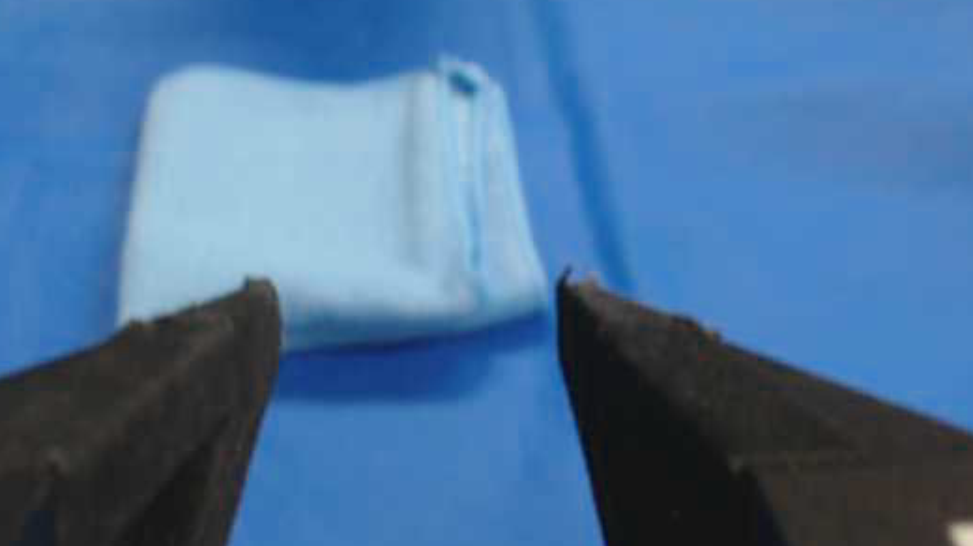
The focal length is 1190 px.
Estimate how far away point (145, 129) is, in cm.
50.6
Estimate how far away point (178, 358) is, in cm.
12.3
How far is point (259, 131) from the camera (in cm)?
49.7
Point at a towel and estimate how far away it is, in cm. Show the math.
Pixel: (320, 206)
Edge pixels: (127, 211), (524, 202)
Apparent size = √((524 − 127)² + (211 − 202)²) = 397 px
Actual size ≈ 15.4 cm
Depth = focal length × actual size / apparent size = 1190 × 15.4 / 397 = 46.2 cm
